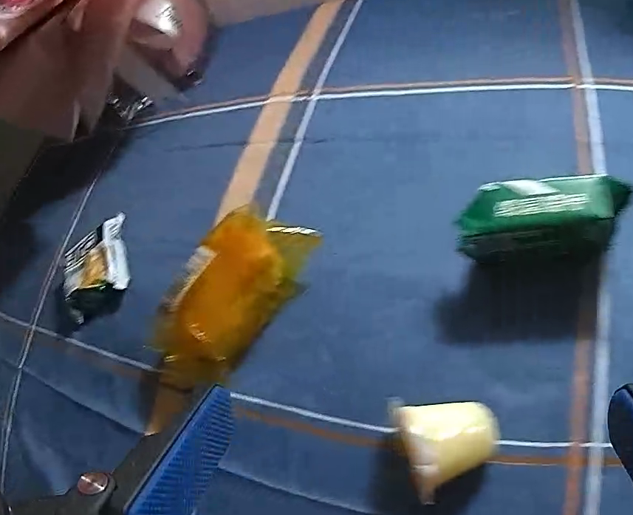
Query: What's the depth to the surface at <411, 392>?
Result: Its depth is about 206 millimeters.
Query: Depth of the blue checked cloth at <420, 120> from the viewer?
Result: Depth: 285 millimeters.
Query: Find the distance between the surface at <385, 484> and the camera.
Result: The camera is 190 millimeters from the surface at <385, 484>.
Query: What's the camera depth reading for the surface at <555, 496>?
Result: I'd estimate 155 millimeters.
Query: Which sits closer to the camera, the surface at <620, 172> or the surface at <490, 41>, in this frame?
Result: The surface at <620, 172> sits closer.
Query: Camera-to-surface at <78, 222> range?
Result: About 400 millimeters from the camera.
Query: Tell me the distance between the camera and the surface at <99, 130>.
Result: It's roughly 477 millimeters from the lens.
